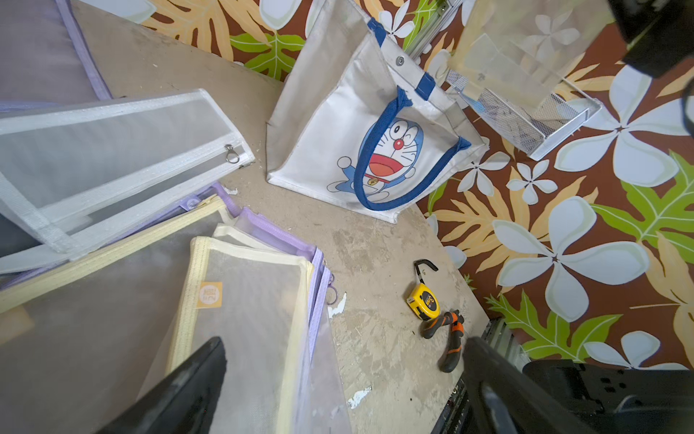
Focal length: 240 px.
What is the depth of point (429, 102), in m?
0.490
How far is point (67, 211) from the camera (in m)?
0.185
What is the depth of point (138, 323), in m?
0.199
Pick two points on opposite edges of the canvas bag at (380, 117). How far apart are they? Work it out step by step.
Physical size ≈ 36.4 cm
Opposite edges: (285, 81), (481, 157)
Size in pixels = √((481 - 285)² + (157 - 81)²) = 210 px
